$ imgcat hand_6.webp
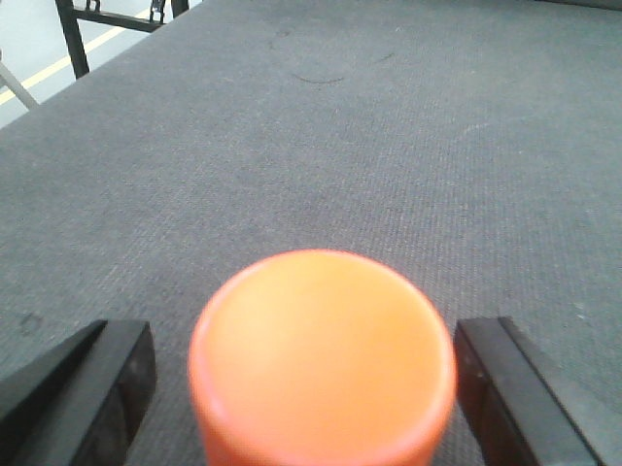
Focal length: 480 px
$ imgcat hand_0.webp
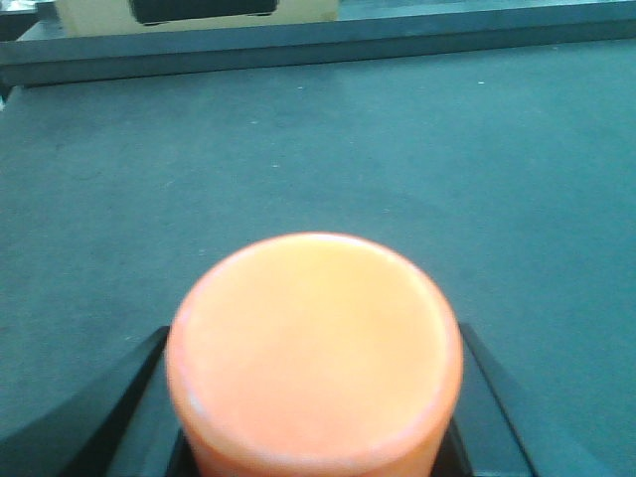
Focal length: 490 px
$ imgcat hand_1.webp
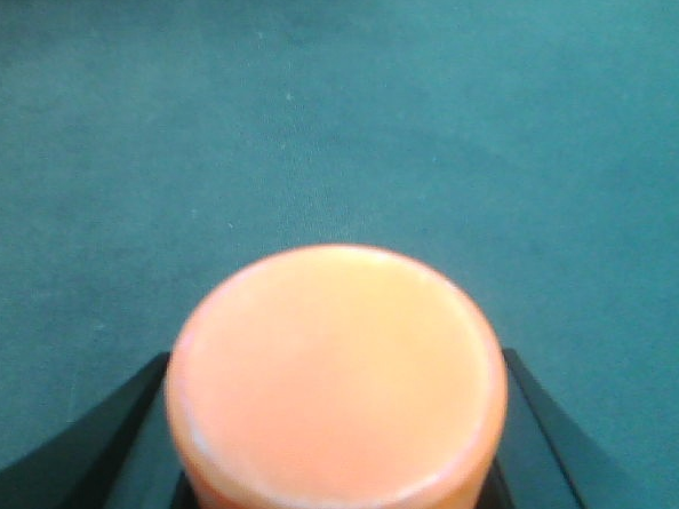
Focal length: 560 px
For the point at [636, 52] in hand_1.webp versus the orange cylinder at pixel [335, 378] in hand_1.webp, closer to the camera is the orange cylinder at pixel [335, 378] in hand_1.webp.
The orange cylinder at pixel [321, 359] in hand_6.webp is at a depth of 0.077 meters.
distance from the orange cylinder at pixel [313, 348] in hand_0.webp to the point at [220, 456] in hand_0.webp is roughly 0.021 meters
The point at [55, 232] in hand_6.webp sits 0.191 meters from the camera.
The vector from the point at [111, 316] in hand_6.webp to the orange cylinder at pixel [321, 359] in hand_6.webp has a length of 0.106 meters.
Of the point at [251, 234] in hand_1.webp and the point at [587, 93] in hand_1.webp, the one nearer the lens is the point at [251, 234] in hand_1.webp.
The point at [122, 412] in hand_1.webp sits 0.090 meters from the camera.
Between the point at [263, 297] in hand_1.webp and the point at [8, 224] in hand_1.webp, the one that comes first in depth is the point at [263, 297] in hand_1.webp.
